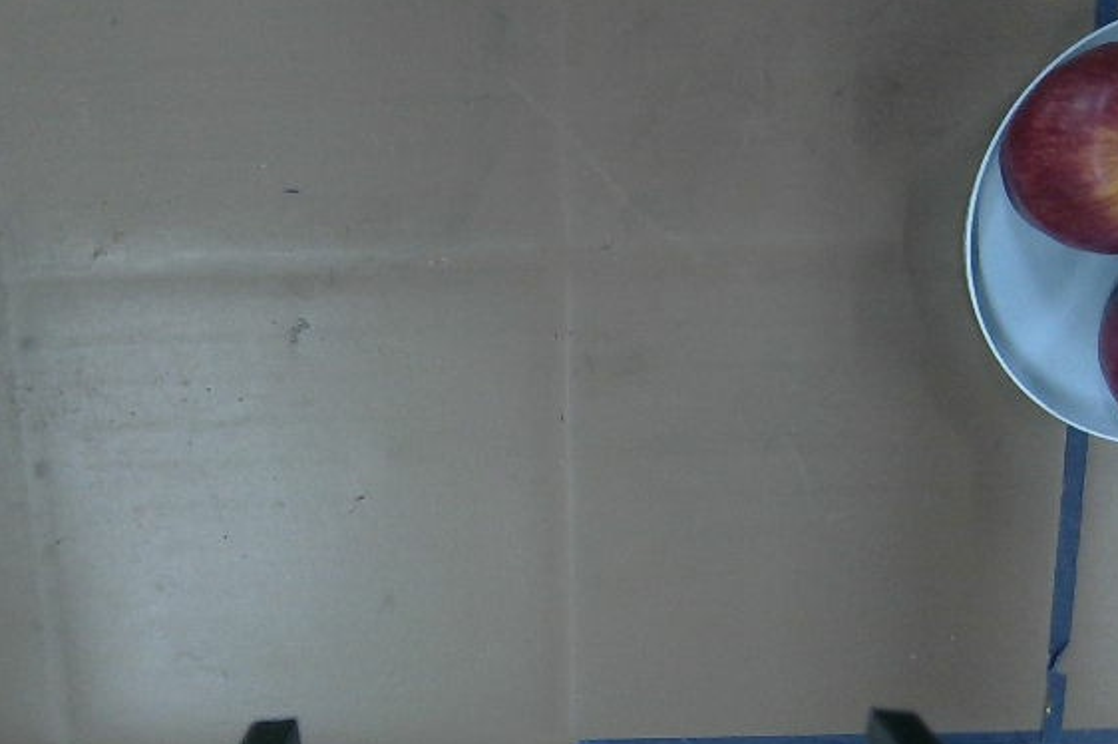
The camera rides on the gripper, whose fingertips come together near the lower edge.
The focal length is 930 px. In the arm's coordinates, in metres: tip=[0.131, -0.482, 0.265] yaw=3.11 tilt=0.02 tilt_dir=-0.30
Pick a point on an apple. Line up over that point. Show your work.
Apple: at (1073, 140)
Going straight down, the gripper lands at: (548, 468)
Offset right in the image ~ 0.191 m
Offset up in the image ~ 0.130 m
Image right, in the arm's axes = (cos(yaw), sin(yaw)) = (cos(3.11), sin(3.11)) = (-1.000, 0.032)
Image up, in the arm's axes = (-sin(yaw), cos(yaw)) = (-0.032, -1.000)
Move = offset right * image right + offset up * image up = 0.191 * (-1.000, 0.032) + 0.130 * (-0.032, -1.000) = (-0.195, -0.124) m
Goal = tip + move = (0.131, -0.482) + (-0.195, -0.124) = (-0.064, -0.606) m
Distance to move = sqrt((-0.195)**2 + (-0.124)**2) = 0.231 m
Lined up before moving (within 0.02 m)? 0.231 >= 0.02, so no
